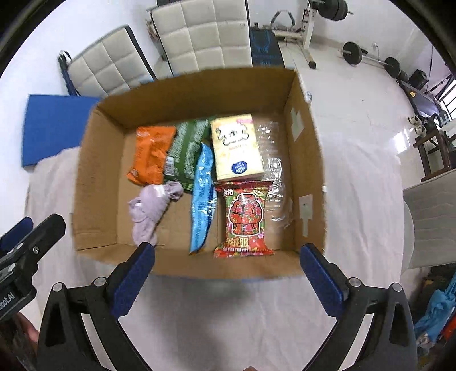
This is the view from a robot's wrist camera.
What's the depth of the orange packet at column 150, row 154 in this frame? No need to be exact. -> roughly 10 inches
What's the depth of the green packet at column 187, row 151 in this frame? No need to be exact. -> roughly 10 inches
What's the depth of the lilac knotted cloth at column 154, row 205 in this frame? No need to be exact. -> roughly 10 inches
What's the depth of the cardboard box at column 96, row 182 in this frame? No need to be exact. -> roughly 10 inches
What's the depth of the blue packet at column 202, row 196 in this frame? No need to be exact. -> roughly 10 inches
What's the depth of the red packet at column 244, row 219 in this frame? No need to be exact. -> roughly 10 inches
